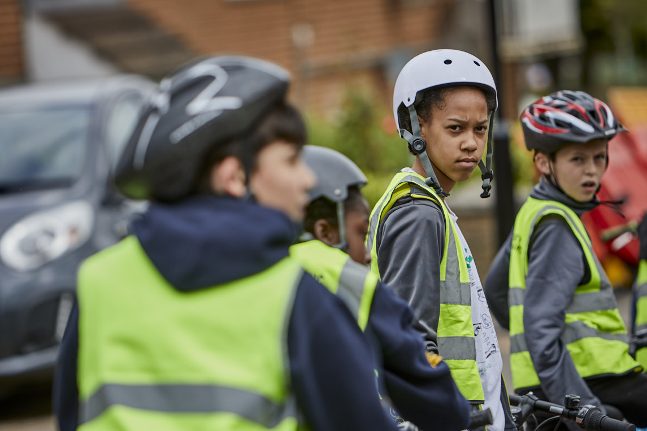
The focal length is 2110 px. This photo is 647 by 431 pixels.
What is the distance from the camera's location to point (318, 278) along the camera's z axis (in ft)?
15.7

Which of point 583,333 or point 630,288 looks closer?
point 583,333

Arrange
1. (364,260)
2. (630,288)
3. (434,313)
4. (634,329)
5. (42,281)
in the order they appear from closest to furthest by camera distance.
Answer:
(434,313)
(364,260)
(634,329)
(42,281)
(630,288)

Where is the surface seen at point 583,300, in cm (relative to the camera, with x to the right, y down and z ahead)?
(89, 29, 719)

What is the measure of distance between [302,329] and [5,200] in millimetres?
12222

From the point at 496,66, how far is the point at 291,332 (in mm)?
12807

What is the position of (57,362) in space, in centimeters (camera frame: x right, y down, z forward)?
(-55, 31, 438)

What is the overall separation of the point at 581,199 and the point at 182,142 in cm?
400

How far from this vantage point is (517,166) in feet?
79.5

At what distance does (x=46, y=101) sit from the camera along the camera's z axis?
1755cm

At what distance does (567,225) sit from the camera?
7.19m

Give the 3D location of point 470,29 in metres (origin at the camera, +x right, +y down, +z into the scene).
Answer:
(3.56, -4.51, 51.20)

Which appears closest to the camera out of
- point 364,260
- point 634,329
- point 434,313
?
point 434,313

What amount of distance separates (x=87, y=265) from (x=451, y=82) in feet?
7.95

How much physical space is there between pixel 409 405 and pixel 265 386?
31.2 inches

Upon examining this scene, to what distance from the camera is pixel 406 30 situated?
4692cm

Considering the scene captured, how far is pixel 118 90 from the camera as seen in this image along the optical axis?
17.9 metres

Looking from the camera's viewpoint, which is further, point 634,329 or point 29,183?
point 29,183

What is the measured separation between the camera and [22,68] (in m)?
30.5

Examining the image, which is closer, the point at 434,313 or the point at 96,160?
the point at 434,313

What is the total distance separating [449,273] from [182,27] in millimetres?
30156

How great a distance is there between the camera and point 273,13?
39106 mm

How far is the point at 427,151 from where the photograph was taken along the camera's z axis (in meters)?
6.29
